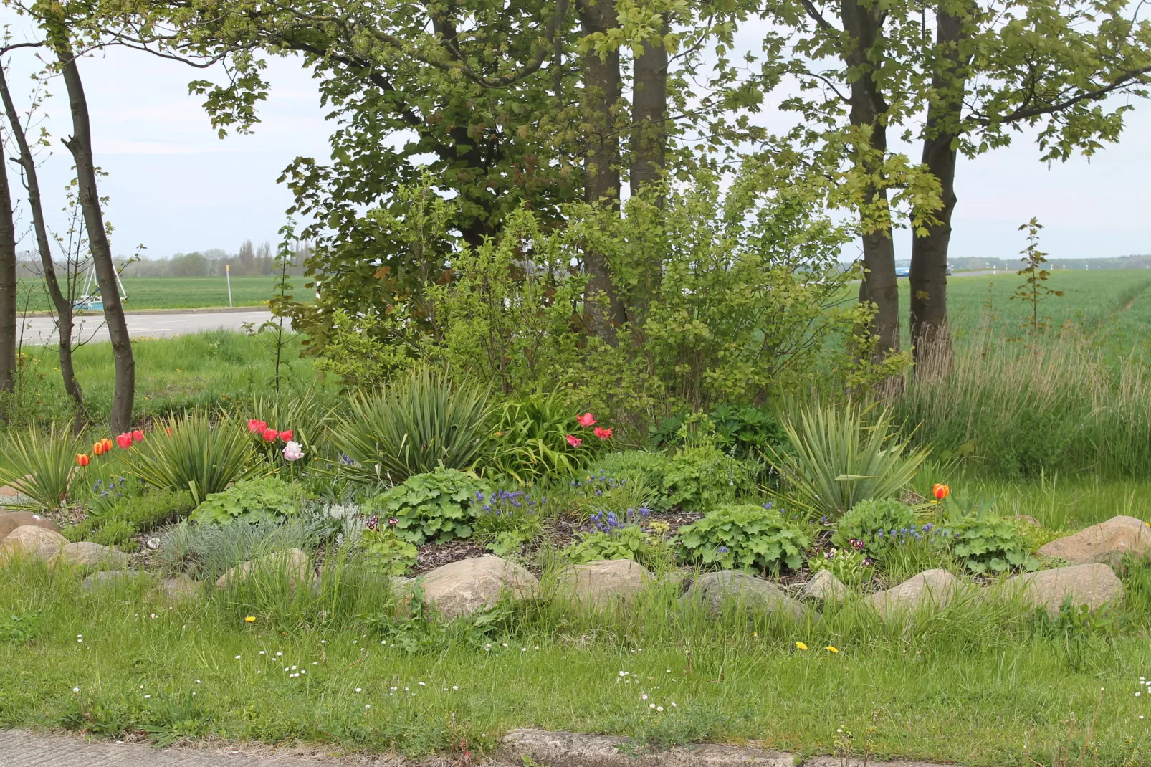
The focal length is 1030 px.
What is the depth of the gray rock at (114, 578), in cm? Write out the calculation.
Endpoints: (81, 587), (139, 570)
True size ≈ 32.2 cm
Apparent size = √((139 - 81)² + (587 - 570)²) = 60 px
Depth = focal length · true size / apparent size = 1030 · 32.2 / 60 = 552.8 cm
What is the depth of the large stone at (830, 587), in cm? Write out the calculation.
Endpoints: (802, 591), (851, 591)
True size ≈ 23.8 cm
Apparent size = 851 - 802 = 49 px
Depth = focal length · true size / apparent size = 1030 · 23.8 / 49 = 500.3 cm
